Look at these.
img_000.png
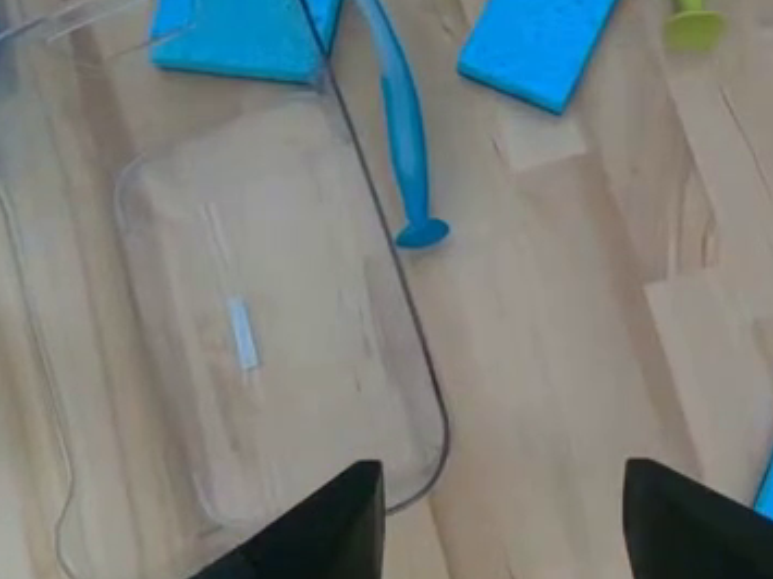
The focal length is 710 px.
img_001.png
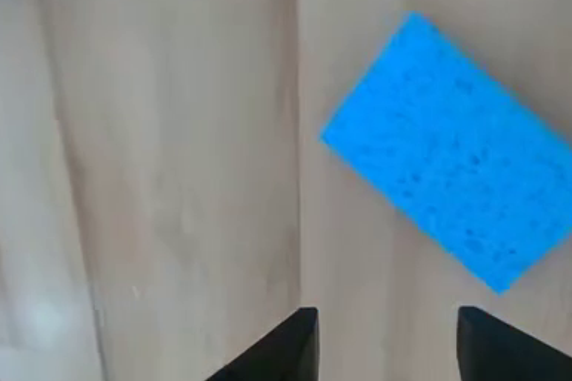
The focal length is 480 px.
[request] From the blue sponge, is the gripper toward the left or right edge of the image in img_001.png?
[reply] left
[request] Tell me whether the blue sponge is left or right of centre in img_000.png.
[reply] right
